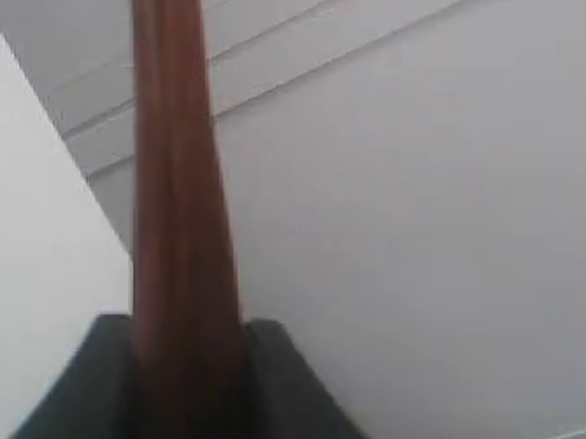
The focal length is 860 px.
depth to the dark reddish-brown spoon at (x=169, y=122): 10 cm
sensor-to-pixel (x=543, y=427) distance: 115 cm
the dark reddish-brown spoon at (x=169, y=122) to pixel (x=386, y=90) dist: 96 cm
